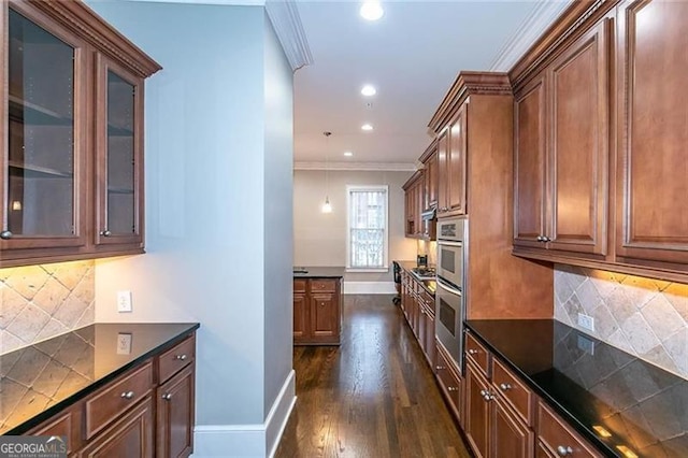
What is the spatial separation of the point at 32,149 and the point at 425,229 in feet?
15.5

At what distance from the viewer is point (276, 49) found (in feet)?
8.57

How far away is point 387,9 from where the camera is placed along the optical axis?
2.48 metres

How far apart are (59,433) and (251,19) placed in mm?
2366

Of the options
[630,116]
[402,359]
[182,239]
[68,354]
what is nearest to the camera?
[630,116]

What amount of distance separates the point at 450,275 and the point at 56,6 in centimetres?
276

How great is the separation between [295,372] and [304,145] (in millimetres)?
4262

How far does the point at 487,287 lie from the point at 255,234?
1604 mm

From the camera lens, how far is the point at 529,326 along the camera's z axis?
2305mm

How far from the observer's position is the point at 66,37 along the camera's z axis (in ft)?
5.26

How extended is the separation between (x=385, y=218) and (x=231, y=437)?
6649mm

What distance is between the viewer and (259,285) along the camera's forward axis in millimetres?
2291

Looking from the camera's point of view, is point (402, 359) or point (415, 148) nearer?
point (402, 359)

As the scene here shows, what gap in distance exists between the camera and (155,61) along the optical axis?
2.23 metres

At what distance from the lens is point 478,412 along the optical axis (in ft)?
7.12

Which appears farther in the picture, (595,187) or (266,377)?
(266,377)

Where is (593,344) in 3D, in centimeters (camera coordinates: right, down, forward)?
(137, 63, 194)

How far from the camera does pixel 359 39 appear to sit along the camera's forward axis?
2.85 metres

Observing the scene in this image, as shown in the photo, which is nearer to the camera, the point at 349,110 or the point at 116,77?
the point at 116,77

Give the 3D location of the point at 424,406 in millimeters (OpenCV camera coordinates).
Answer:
(700, 1555, 3092)

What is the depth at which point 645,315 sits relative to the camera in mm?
1697

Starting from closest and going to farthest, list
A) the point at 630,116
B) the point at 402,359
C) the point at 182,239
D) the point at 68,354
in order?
the point at 630,116
the point at 68,354
the point at 182,239
the point at 402,359

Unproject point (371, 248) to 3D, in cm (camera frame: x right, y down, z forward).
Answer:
(66, 48, 853)
